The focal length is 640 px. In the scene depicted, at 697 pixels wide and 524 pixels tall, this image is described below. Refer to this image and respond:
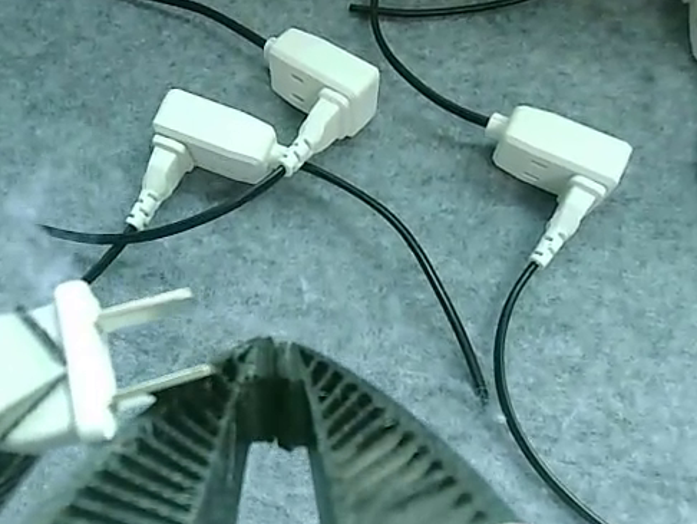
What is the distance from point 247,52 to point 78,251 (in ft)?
0.408

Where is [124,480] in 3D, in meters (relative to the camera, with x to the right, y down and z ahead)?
(-0.029, 0.028, 0.084)

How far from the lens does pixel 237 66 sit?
1.007ft

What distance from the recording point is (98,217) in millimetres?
275

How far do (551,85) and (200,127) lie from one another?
0.165 m

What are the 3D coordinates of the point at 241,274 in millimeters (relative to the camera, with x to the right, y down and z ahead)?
(-44, 5, 266)

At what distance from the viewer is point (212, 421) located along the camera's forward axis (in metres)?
0.096

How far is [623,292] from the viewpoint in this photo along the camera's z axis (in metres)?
0.268

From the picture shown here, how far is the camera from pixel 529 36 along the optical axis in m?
0.316

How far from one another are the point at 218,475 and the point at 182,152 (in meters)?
0.194

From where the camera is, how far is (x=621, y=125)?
0.976 ft

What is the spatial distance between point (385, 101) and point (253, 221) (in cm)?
8.6

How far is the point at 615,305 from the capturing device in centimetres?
26.6

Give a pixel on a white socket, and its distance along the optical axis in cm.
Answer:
[323, 73], 26.9 cm

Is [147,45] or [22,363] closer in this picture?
[22,363]

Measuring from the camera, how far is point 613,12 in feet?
1.060

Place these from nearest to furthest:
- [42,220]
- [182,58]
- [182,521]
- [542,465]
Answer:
[182,521], [542,465], [42,220], [182,58]

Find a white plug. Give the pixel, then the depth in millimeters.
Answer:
(82, 366), 95 millimeters

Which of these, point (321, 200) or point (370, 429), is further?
point (321, 200)
